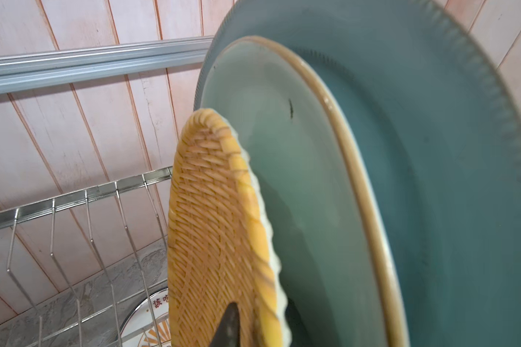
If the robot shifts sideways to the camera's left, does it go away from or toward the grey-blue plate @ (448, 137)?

Away from.

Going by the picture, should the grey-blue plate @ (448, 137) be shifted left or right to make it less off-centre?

Left.

